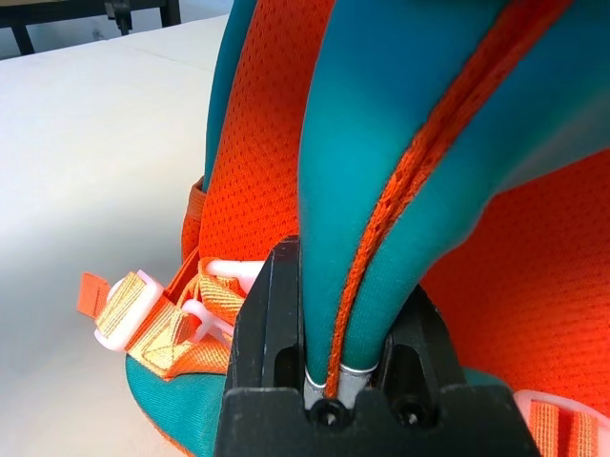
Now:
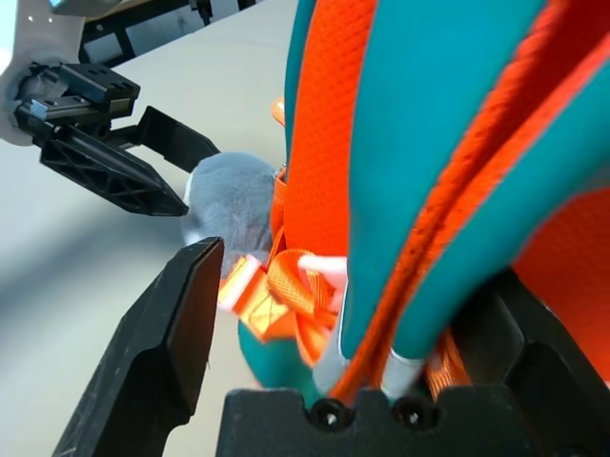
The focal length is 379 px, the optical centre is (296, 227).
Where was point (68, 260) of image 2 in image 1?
out of view
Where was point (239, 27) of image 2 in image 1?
[162, 43]
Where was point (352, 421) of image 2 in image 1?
on the gripper
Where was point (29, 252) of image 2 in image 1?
out of view
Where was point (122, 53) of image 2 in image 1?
[20, 52]
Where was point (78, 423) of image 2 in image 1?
on the gripper
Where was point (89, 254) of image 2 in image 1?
out of view
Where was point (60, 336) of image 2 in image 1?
out of view
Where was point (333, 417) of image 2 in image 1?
on the gripper
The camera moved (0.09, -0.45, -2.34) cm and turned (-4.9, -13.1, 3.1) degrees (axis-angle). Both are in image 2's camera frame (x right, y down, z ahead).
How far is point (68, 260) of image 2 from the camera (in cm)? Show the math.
Match in image 1: out of view, so can't triangulate
Depth: about 32.6 cm
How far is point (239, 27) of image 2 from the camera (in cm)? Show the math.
Match in image 1: (162, 43)
Lens distortion: small
With the camera's turn undone = (162, 43) rotated by (4.9, 13.1, -3.1) degrees = (240, 18)
Shift in y = 18 - 27 = -9 px, too small to triangulate
Depth: about 79.2 cm
